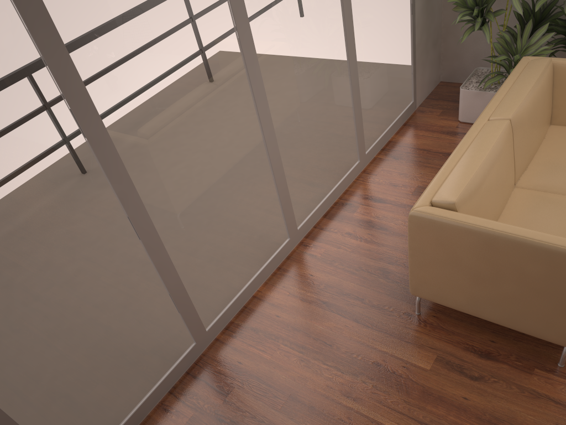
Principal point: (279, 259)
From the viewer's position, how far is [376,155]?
422cm

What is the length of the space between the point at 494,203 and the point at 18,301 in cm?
237

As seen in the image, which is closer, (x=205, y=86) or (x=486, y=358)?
(x=205, y=86)

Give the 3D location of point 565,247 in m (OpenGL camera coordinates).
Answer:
(1.21, 0.05, -2.05)

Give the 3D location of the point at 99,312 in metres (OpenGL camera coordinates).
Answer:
(-0.86, -0.25, -2.32)

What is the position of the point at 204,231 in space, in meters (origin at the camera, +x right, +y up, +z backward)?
(-0.42, 0.16, -2.75)

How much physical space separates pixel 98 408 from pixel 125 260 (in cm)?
79

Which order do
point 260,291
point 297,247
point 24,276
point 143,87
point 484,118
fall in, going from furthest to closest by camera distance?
point 297,247
point 260,291
point 484,118
point 143,87
point 24,276

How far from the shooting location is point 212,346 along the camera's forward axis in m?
3.08

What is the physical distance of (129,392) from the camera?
2636 mm

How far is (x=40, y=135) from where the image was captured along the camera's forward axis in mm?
1857

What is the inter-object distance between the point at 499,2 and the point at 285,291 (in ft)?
10.3

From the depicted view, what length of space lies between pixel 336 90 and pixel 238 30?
1106mm

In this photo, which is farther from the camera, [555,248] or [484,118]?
[484,118]

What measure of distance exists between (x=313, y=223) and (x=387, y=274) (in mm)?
746

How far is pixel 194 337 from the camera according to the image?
2.94 metres

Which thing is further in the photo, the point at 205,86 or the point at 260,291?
the point at 260,291

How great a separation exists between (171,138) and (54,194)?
0.64m

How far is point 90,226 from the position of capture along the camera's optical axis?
84.6 inches

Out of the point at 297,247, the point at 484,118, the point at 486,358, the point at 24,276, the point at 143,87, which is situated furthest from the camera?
the point at 297,247

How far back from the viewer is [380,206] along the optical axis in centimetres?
373

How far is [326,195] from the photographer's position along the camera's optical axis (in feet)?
12.3

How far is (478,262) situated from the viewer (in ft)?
7.76
